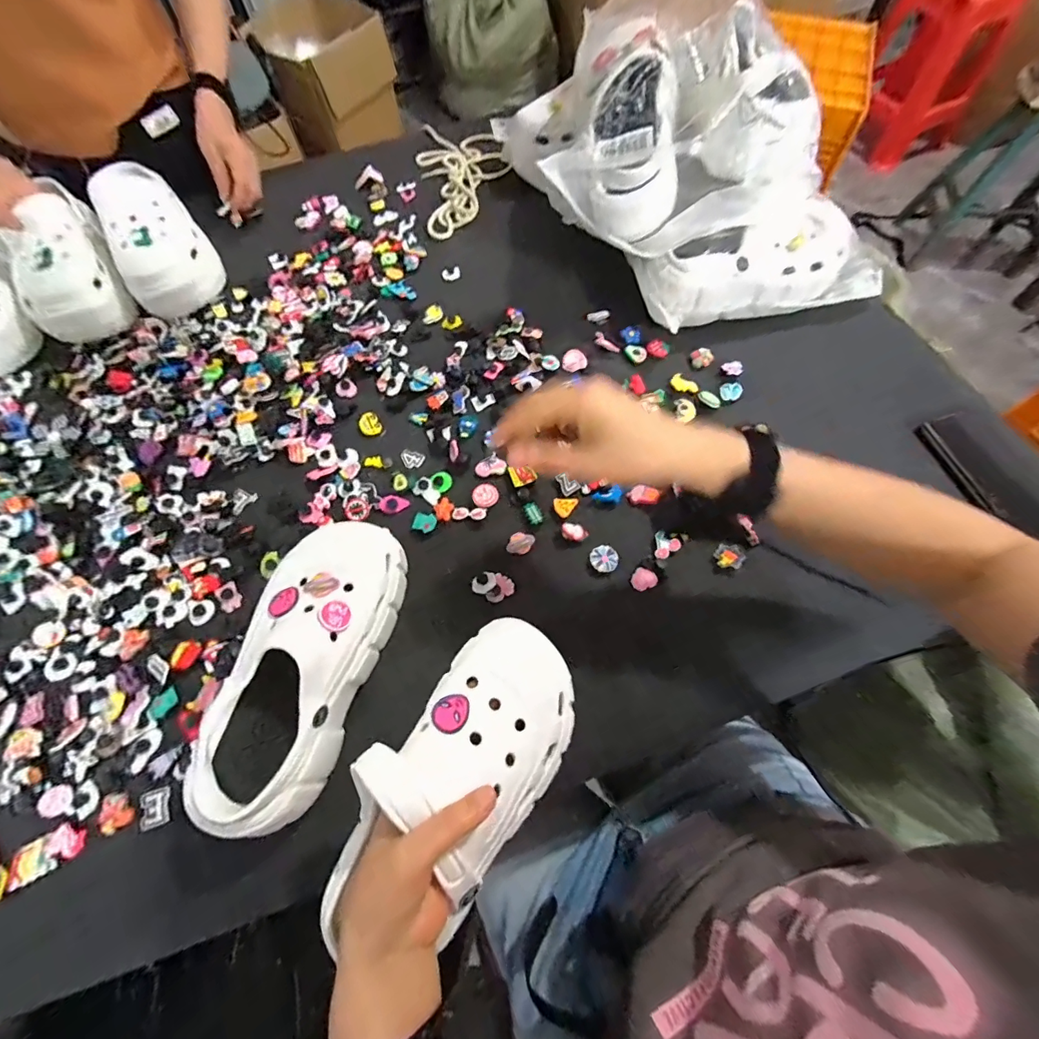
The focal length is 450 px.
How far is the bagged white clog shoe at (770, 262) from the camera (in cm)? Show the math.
Edges: (646, 310), (862, 243)
Actual span parallel to the image plane ~ 26.2 cm
Apparent span = sqrt((862 - 646)**2 + (310 - 243)**2) = 226 px
Depth = focal length * actual span / apparent span = 450 * 26.2 / 226 = 52.2 cm
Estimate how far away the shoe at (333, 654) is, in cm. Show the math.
Edges: (373, 523), (223, 839)
Actual span parallel to the image plane ~ 28.0 cm
Apparent span = sqrt((373 - 223)**2 + (839 - 523)**2) = 350 px
Depth = focal length * actual span / apparent span = 450 * 28.0 / 350 = 36.0 cm
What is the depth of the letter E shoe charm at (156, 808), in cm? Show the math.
Edges: (153, 789), (153, 830)
Actual span parallel to the image plane ~ 3.3 cm
Apparent span = 830 - 789 = 41 px
Depth = focal length * actual span / apparent span = 450 * 3.3 / 41 = 36.2 cm
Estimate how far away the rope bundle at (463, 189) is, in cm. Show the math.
Edges: (433, 128), (433, 240)
Actual span parallel to the image plane ~ 17.4 cm
Apparent span = 240 - 128 = 112 px
Depth = focal length * actual span / apparent span = 450 * 17.4 / 112 = 69.9 cm
